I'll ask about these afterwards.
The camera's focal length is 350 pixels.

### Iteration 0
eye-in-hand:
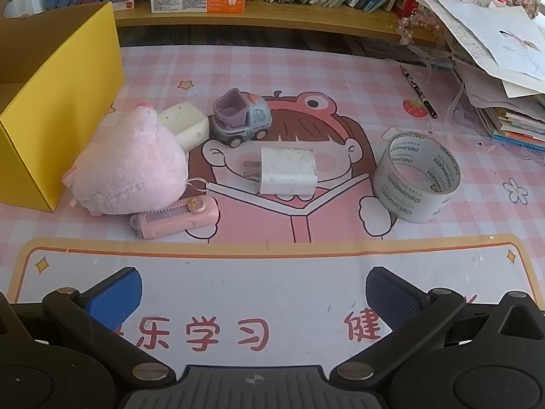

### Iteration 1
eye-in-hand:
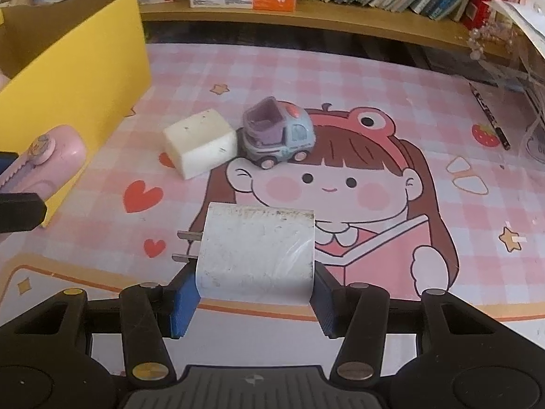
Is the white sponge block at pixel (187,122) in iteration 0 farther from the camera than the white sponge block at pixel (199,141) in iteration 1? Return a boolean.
true
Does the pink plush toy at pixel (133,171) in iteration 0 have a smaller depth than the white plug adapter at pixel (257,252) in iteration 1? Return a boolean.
false
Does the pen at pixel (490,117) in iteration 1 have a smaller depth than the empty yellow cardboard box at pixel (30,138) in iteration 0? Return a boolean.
false
